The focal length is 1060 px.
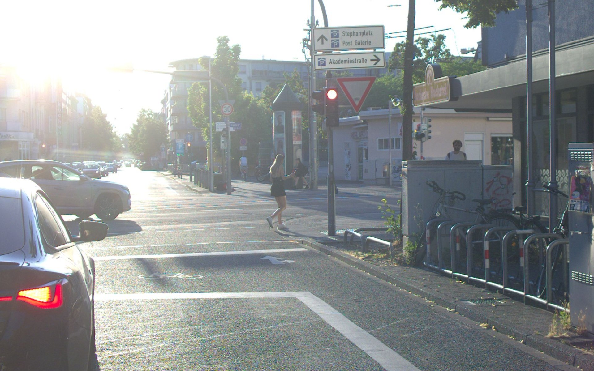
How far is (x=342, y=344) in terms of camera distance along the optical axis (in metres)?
9.26

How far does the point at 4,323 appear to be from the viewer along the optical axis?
4705 mm

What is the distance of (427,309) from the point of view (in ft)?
37.5

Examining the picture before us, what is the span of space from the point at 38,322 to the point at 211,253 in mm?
13665

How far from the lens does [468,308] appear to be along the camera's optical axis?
11167mm

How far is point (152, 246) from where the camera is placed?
1987cm

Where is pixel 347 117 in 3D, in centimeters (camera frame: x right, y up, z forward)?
(342, 419, 6897)

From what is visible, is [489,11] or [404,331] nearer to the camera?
[404,331]

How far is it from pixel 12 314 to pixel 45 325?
19 cm

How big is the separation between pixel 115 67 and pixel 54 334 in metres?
43.5

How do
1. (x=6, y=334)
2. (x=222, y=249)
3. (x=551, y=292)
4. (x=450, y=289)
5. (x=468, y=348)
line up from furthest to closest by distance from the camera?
(x=222, y=249) → (x=450, y=289) → (x=551, y=292) → (x=468, y=348) → (x=6, y=334)

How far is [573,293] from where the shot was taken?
1095 cm

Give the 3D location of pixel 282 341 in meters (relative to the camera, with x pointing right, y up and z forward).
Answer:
(-0.11, -1.39, 9.32)

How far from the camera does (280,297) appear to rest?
1249 cm

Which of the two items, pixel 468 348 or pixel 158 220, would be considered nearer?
pixel 468 348

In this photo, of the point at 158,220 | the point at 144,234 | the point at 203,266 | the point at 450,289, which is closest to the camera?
the point at 450,289

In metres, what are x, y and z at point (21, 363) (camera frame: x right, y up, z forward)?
(-1.20, -0.79, 4.64)

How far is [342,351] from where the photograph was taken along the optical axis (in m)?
8.89

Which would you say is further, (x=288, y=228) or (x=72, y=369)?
(x=288, y=228)

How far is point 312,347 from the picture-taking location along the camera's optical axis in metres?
9.01

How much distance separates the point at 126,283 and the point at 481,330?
5380 mm

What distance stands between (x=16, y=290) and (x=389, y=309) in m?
7.01

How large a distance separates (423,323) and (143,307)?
3040 millimetres
